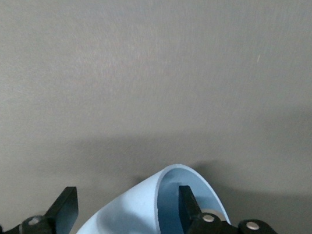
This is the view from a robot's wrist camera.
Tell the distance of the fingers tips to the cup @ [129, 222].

about 1.9 inches

